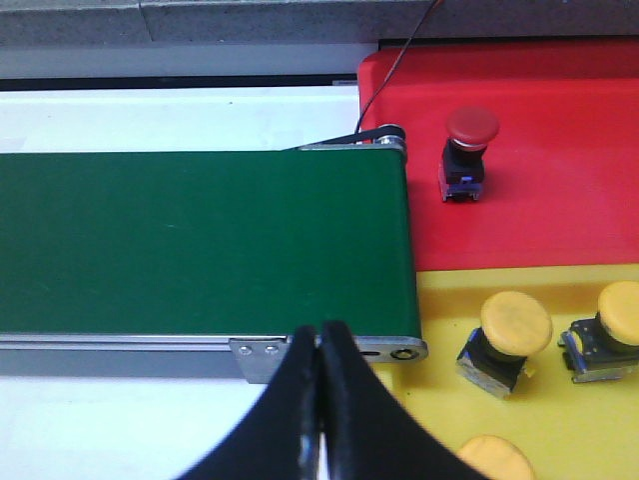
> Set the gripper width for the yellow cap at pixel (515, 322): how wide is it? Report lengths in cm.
3.6 centimetres.
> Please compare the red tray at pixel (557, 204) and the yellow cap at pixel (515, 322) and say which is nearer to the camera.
The yellow cap.
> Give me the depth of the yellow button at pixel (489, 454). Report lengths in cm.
23.2 centimetres.
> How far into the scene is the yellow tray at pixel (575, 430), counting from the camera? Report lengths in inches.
11.9 inches.
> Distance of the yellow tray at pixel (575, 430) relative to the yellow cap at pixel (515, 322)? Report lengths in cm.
9.6 centimetres.
